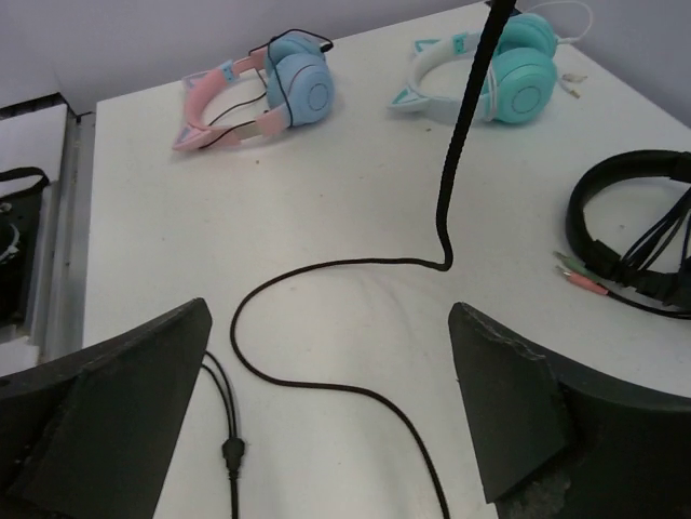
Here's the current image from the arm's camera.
[request] Is the pink headphones at pixel x=294, y=62 farther right than the robot hand? Return JSON.
[reply] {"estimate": false}
[request] To get to the teal headphones at pixel x=522, y=76 in this view, which way must the pink headphones at pixel x=294, y=62 slide, left or right? Return JSON.
[reply] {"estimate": "right"}
